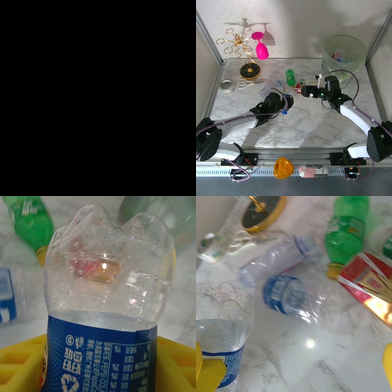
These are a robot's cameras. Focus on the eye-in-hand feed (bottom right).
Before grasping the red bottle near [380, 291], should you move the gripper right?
Yes
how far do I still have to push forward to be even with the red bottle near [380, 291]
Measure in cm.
About 11.6 cm
